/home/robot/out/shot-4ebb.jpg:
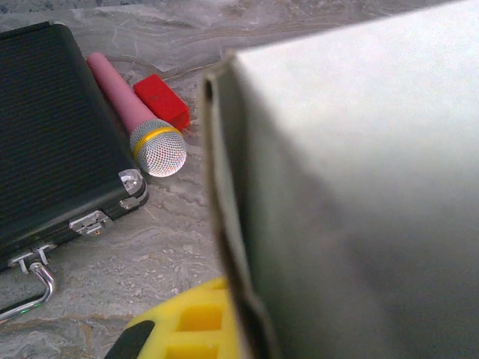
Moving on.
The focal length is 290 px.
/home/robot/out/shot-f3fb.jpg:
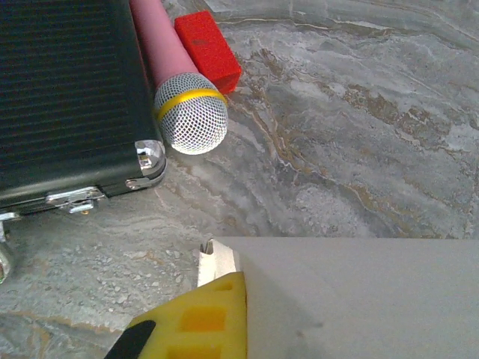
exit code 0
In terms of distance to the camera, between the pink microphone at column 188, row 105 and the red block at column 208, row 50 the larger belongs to the red block.
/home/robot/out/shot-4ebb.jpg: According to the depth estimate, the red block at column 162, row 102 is 0.306 m from the camera.
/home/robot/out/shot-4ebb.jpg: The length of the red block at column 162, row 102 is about 0.068 m.
